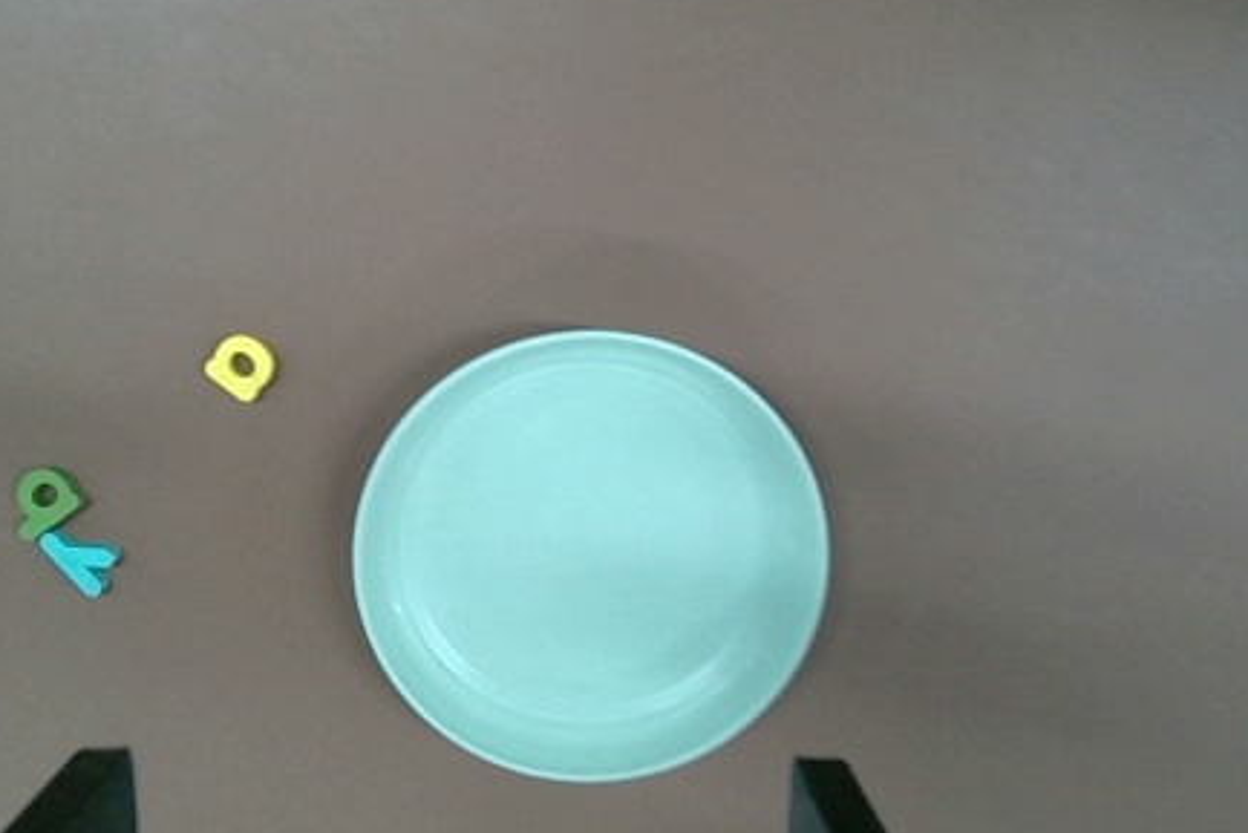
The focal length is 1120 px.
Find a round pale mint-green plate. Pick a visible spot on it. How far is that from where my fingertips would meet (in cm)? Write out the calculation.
Where the fingertips would meet: at (472, 782), depth ~ 16.4 cm
Round pale mint-green plate: at (592, 523), depth ~ 48.8 cm
Forward = object depth - fingertip depth = 48.8 - 16.4 = 32.4 cm
Right of the fingertips ~ 3.1 cm
Down from the fingertips ~ 0.4 cm
Straight-line distance = sqrt(forward**2 + right**2 + down**2) = sqrt(32.4**2 + 3.1**2 + 0.4**2) = 32.6 cm
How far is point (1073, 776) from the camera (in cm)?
51.4
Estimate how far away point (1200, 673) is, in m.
0.50
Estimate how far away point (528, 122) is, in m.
0.46
